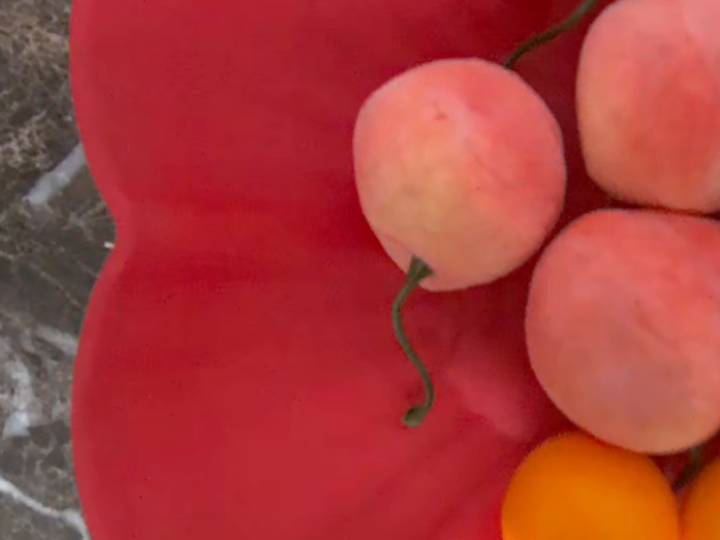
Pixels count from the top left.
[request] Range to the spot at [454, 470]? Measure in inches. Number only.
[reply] 5.9
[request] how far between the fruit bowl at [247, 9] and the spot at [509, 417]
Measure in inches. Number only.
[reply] 3.8
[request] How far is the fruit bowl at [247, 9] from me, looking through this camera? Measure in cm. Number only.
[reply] 14.0
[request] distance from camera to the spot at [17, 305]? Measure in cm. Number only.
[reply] 19.7
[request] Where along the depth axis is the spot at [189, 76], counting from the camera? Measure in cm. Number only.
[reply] 13.7
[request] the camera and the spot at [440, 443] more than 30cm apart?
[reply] no
